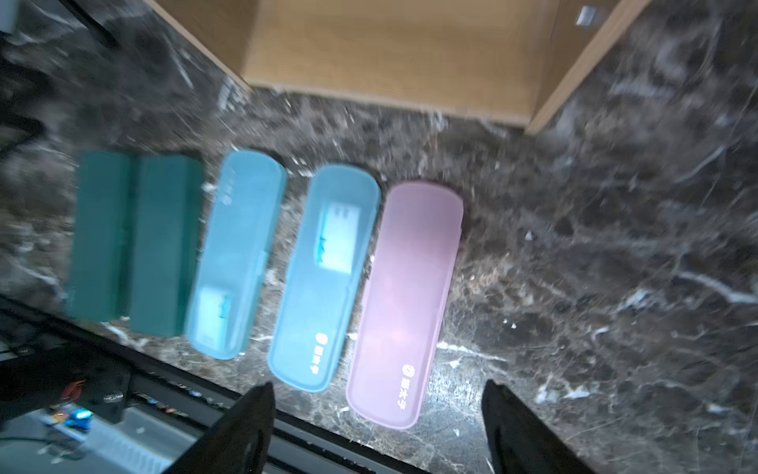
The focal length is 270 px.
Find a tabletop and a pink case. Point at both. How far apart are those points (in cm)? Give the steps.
Tabletop: at (574, 246), depth ≈ 23.8 cm
Pink case: at (404, 303), depth ≈ 26.9 cm
Offset in the image plane ≈ 15.9 cm
Depth offset = 26.9 - 23.8 = 3.1 cm
Distance = √(offset in the image plane² + depth offset²) = √(15.9² + 3.1²) = 16.2 cm
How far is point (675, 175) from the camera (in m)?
0.222
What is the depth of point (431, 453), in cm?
26.2
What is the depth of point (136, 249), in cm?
32.4
